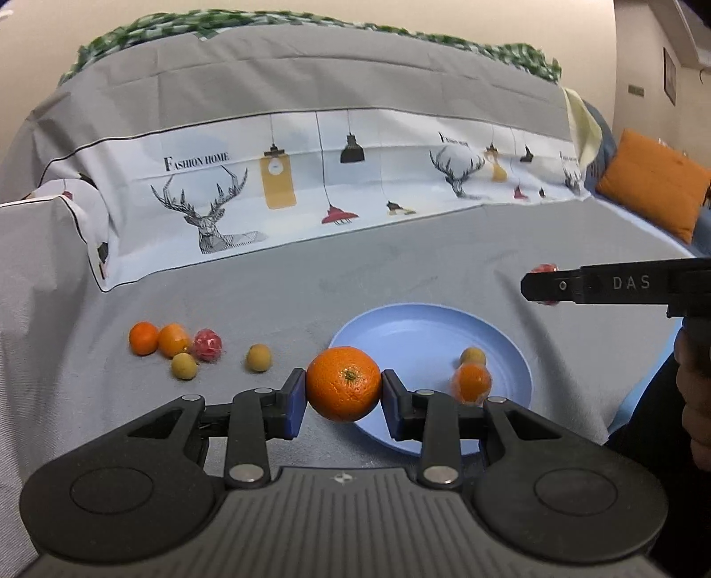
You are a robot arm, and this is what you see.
### I'm wondering how far the spot at (524, 341) is from the spot at (86, 291). (in cm) Tell me briefly.
I'd say 59.1 centimetres.

### Is the spot at (86, 291) in excess of 30 centimetres from the lens? True or false?
true

### From where this photo was taken, how far away is the spot at (387, 187)? (in cm) Tell me briefly.
The camera is 72.9 centimetres from the spot at (387, 187).

### Tell me if the spot at (326, 440) is nearer to the camera than 10 centimetres. True or false?
false

### the camera and the spot at (399, 177) more than 200 centimetres apart? True or false?
false

### How distant is the spot at (561, 78) from the spot at (326, 440)? (in cm) Tell me briefly.
roughly 151.6 centimetres

### does the spot at (197, 257) exceed 30 centimetres in distance from the camera
True or false?
true

